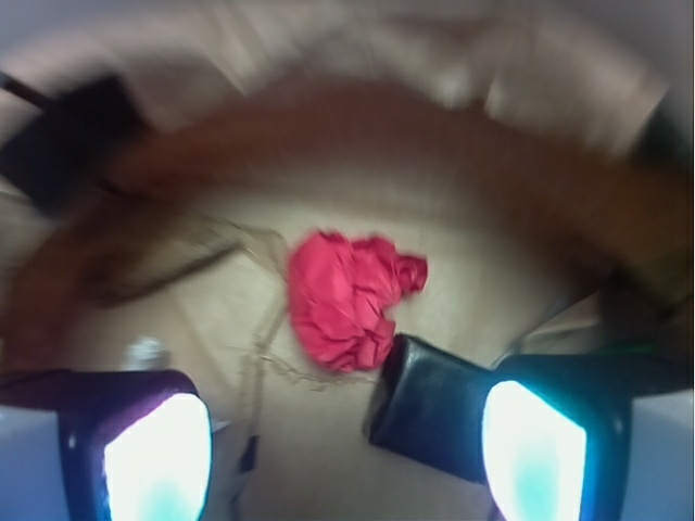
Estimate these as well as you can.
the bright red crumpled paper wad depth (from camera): 4.5 inches
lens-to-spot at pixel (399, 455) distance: 5.5 inches
